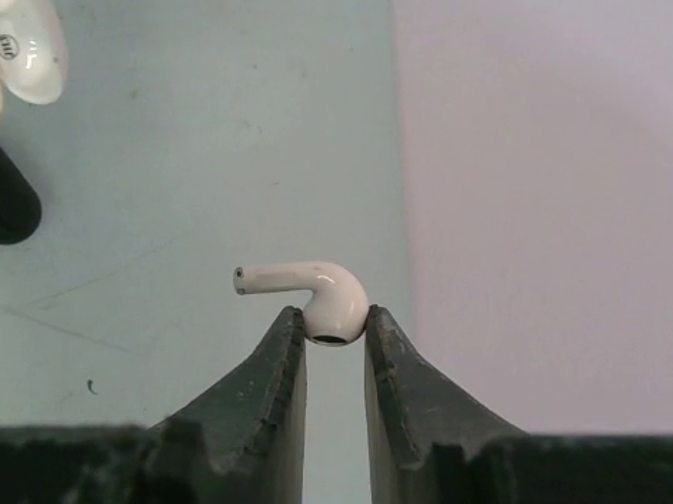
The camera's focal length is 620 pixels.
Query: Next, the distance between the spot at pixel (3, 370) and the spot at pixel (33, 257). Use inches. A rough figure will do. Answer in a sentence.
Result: The distance from the spot at pixel (3, 370) to the spot at pixel (33, 257) is 3 inches.
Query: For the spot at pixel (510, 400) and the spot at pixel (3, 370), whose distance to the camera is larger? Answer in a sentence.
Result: For the spot at pixel (510, 400) versus the spot at pixel (3, 370), the deeper object is the spot at pixel (510, 400).
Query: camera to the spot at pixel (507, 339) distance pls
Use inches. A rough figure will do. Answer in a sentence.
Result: The spot at pixel (507, 339) sits 29 inches from the camera.
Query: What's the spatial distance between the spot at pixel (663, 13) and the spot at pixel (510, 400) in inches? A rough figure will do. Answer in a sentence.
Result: The spot at pixel (510, 400) lies at a distance from the spot at pixel (663, 13) of about 18 inches.
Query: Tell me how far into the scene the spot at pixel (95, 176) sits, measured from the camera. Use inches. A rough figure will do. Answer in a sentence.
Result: The distance between the lens and the spot at pixel (95, 176) is 16 inches.
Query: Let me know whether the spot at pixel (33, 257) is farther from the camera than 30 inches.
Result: No.
